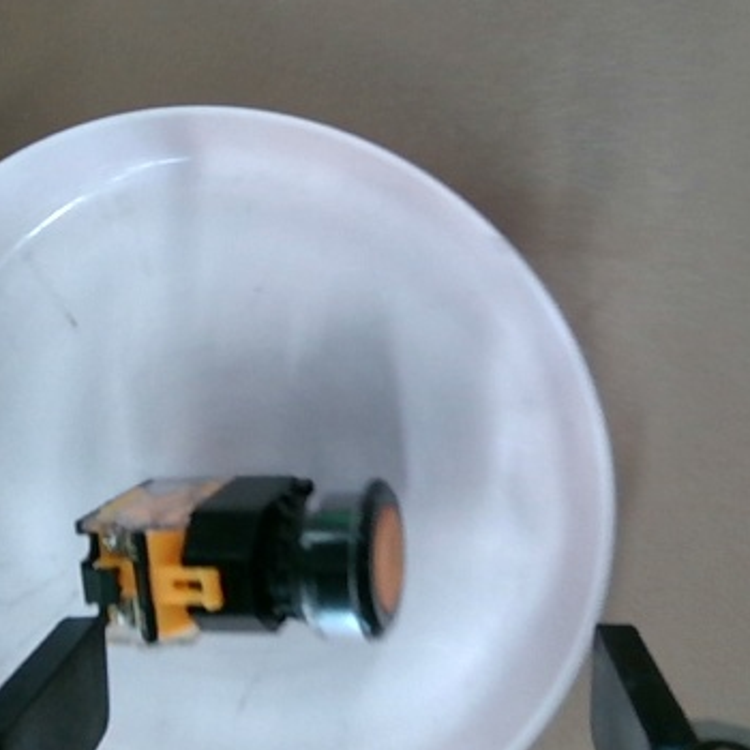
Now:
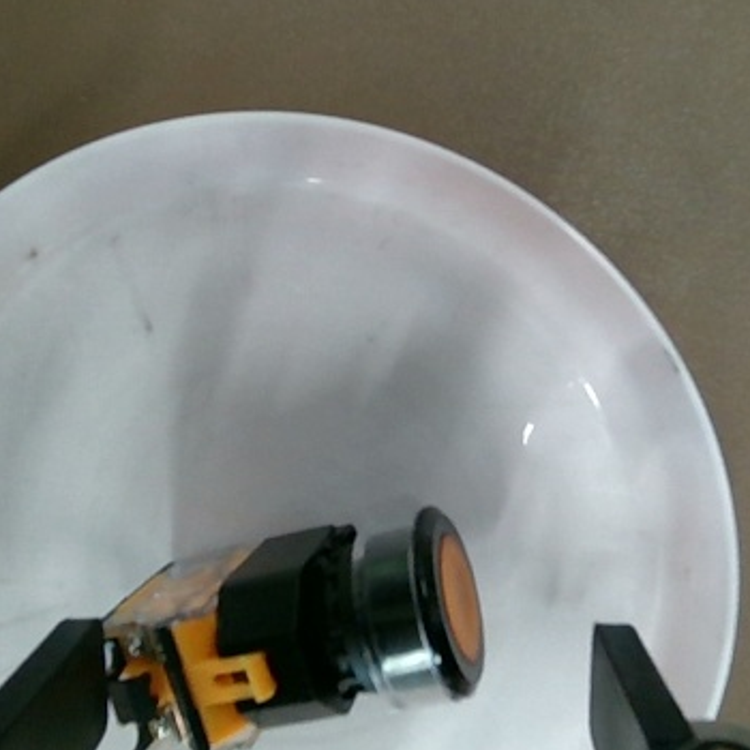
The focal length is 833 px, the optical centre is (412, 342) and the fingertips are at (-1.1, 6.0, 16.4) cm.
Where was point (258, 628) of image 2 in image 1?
[218, 551]
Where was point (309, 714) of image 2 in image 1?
[245, 626]
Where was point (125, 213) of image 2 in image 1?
[31, 229]
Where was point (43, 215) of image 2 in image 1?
out of view
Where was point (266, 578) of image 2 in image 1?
[231, 512]
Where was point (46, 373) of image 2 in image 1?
out of view
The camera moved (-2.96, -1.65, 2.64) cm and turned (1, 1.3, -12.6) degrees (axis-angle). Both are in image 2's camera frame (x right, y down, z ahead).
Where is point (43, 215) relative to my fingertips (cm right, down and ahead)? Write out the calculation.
Match in image 1: out of view, so can't triangulate
Estimated depth: about 16.4 cm
Right of the camera = (x - centre x) * depth / focal length = (43 - 412) * 16.4 / 833 = -7.3 cm
Down from the camera = (y - centre y) * depth / focal length = (215 - 342) * 16.4 / 833 = -2.5 cm
From the fingertips = (right, down, depth) - fingertips = (-7.3, -2.5, 16.4) - (-1.1, 6.0, 16.4) = (-6.2, -8.5, 0.0) cm
Is that point where the fingertips would close? no
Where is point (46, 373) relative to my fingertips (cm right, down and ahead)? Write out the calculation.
Match in image 1: out of view, so can't triangulate
Estimated depth: about 17.7 cm
Right of the camera = (x - centre x) * depth / focal length = (46 - 412) * 17.7 / 833 = -7.8 cm
Down from the camera = (y - centre y) * depth / focal length = (373 - 342) * 17.7 / 833 = 0.7 cm
From the fingertips = (right, down, depth) - fingertips = (-7.8, 0.7, 17.7) - (-1.1, 6.0, 16.4) = (-6.7, -5.3, 1.3) cm
Is that point where the fingertips would close? no
